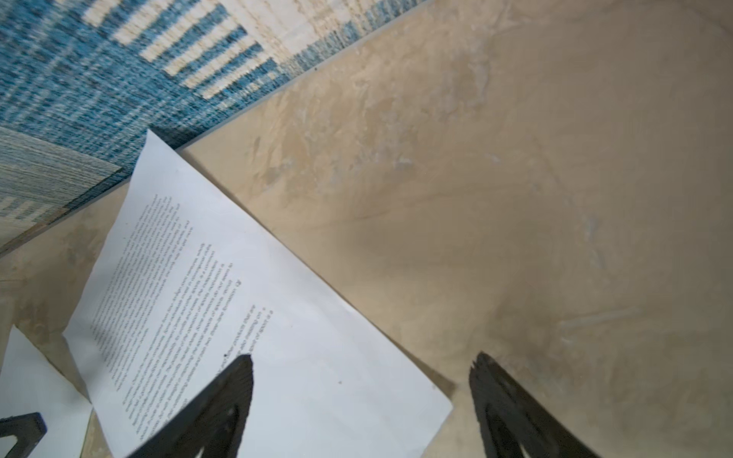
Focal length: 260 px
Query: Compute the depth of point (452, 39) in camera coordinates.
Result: Around 0.134 metres
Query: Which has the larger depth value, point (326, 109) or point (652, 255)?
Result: Point (326, 109)
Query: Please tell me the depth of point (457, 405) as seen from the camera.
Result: Around 0.112 metres
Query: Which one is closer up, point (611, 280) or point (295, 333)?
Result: Point (611, 280)
